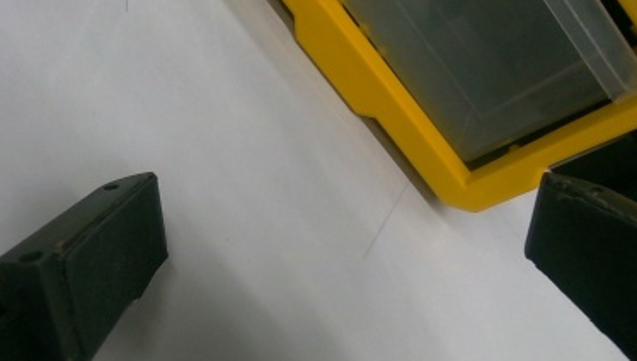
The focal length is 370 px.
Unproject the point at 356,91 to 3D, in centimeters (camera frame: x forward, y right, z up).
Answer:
(18.5, 1.9, 4.5)

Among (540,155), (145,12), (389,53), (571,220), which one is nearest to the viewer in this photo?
(571,220)

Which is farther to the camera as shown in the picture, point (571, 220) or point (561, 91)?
point (561, 91)

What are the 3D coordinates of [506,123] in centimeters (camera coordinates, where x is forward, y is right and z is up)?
(17.1, 8.7, 2.6)

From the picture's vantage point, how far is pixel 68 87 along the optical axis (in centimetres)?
10.6

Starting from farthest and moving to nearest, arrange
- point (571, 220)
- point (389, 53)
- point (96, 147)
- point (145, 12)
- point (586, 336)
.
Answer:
point (586, 336) → point (389, 53) → point (145, 12) → point (96, 147) → point (571, 220)

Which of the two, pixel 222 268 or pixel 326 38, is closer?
pixel 222 268

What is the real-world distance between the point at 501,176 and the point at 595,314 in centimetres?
10.8

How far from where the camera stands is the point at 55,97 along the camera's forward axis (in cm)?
10.2

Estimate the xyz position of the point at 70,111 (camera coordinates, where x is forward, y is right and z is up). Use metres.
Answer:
(0.103, -0.070, 0.020)

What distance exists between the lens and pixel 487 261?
0.721ft

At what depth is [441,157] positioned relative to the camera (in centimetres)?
18.2

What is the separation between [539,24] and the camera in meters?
0.145

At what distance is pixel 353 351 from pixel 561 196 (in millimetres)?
89

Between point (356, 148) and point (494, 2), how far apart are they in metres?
0.085

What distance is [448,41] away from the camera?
0.165 m

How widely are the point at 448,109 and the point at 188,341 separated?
150mm

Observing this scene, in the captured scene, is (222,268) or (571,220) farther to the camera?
(222,268)

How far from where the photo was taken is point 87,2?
0.121 metres

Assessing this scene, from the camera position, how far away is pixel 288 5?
0.593 feet

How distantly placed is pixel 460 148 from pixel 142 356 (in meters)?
0.162

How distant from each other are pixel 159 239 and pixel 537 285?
253 mm

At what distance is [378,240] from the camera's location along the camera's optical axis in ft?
0.542
